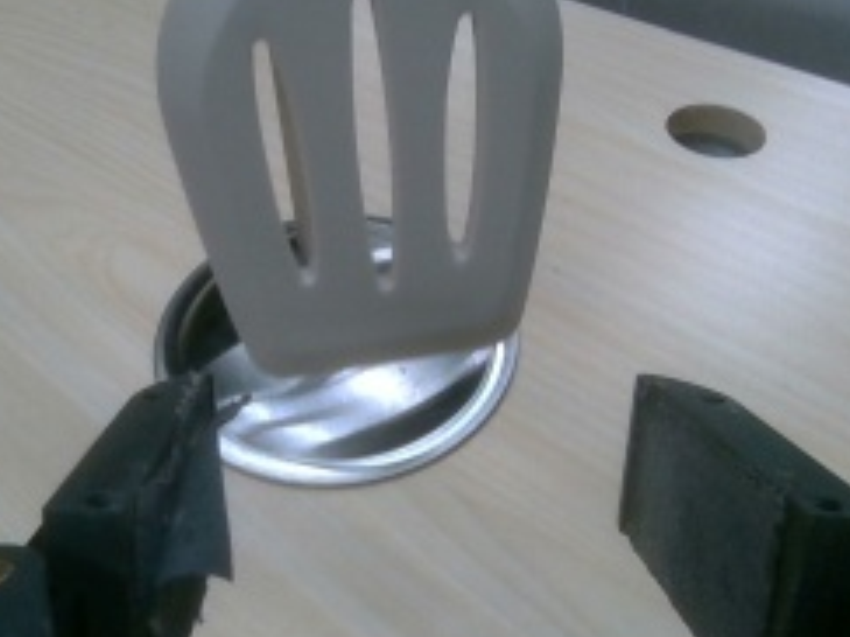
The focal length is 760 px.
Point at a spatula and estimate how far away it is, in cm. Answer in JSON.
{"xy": [330, 306], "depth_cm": 15.9}
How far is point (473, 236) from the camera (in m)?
0.160
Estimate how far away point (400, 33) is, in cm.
13.9
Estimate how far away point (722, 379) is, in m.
0.294
